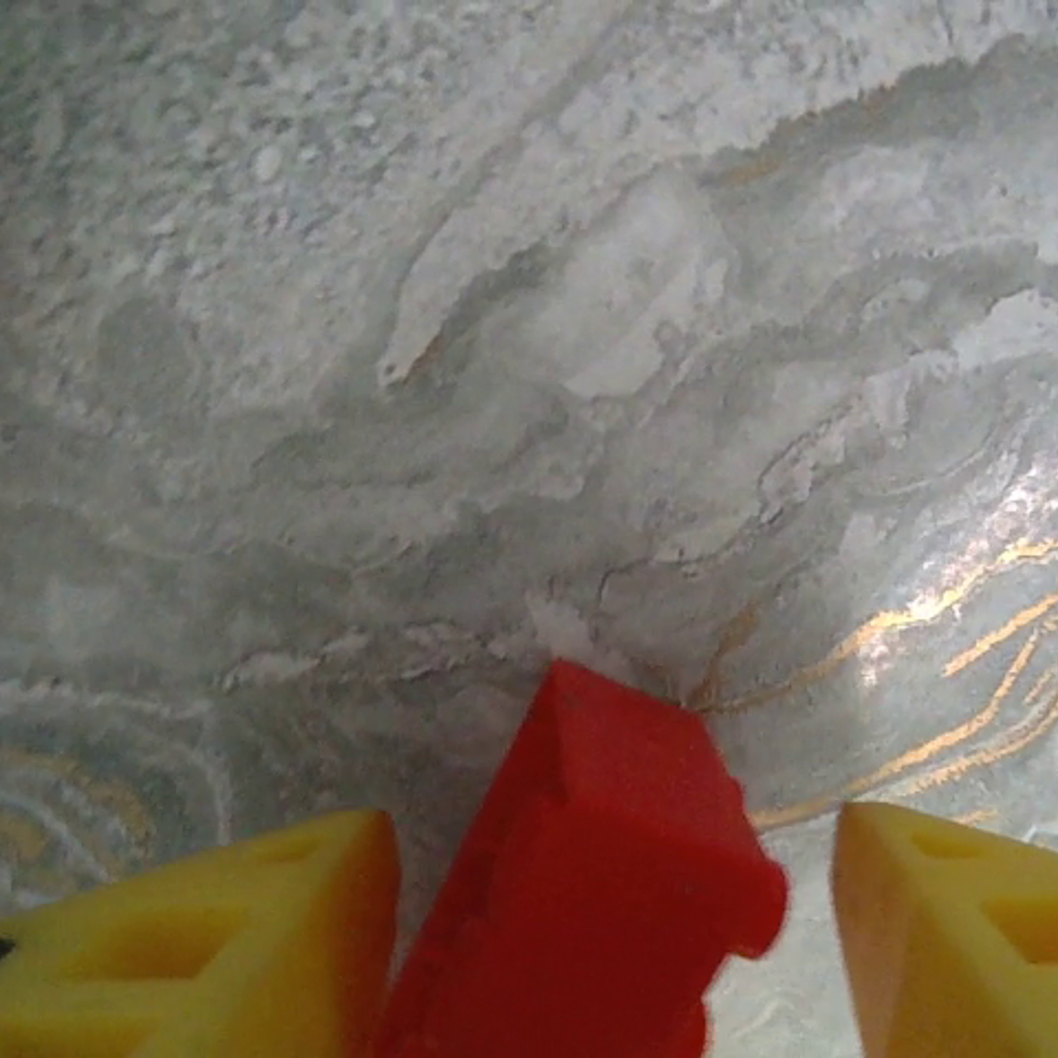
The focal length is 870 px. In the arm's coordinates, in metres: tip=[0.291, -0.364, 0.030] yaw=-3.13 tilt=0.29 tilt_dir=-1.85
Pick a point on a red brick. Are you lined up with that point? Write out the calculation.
Red brick: at (598, 860)
Spot straight below the gripper: (611, 855)
Error right in the picture ≈ -0.003 m
Error up in the picture ≈ 0.013 m
Picture right, in the arm's axes = (cos(yaw), sin(yaw)) = (cos(-3.13), sin(-3.13)) = (-1.000, -0.012)
Picture up, in the arm's axes = (-sin(yaw), cos(yaw)) = (0.012, -1.000)
Move = error right × picture right + error up × picture up = -0.003 × (-1.000, -0.012) + 0.013 × (0.012, -1.000) = (0.003, -0.013) m
Target = tip + move = (0.291, -0.364) + (0.003, -0.013) = (0.294, -0.377) m
Length of the move = √(0.003² + (-0.013)²) = 0.013 m
Lined up (within 0.02 m)? 0.013 < 0.02, so yes
